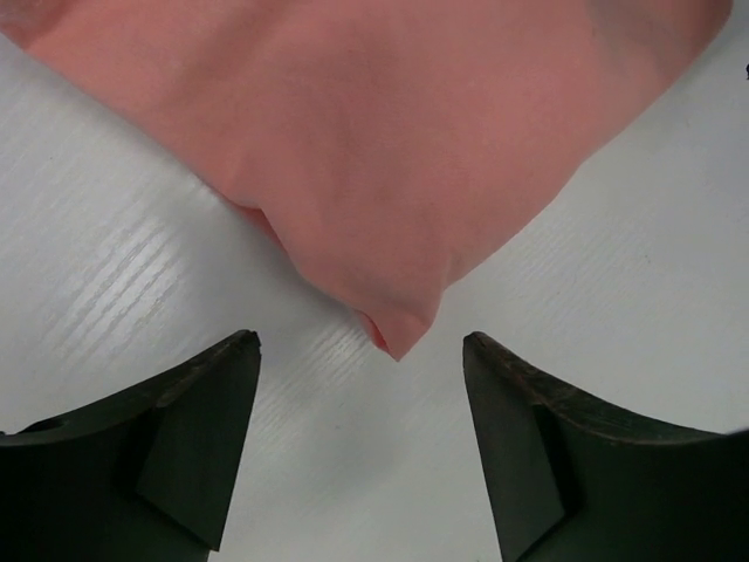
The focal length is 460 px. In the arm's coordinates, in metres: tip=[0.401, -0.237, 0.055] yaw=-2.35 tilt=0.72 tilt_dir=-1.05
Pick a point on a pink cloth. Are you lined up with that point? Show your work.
Pink cloth: pixel (391, 135)
Where the gripper would land, going straight down: (342, 309)
Offset right in the picture ≈ 0.013 m
Offset up in the picture ≈ 0.064 m
Picture right, in the arm's axes = (cos(yaw), sin(yaw)) = (cos(-2.35), sin(-2.35)) = (-0.703, -0.711)
Picture up, in the arm's axes = (-sin(yaw), cos(yaw)) = (0.711, -0.703)
Move = offset right · picture right + offset up · picture up = 0.013 · (-0.703, -0.711) + 0.064 · (0.711, -0.703) = (0.036, -0.054) m
Goal = tip + move = (0.401, -0.237) + (0.036, -0.054) = (0.437, -0.291) m
Distance to move = √(0.036² + (-0.054)²) = 0.065 m
Lined up (within 0.02 m)? 0.065 ≥ 0.02, so no
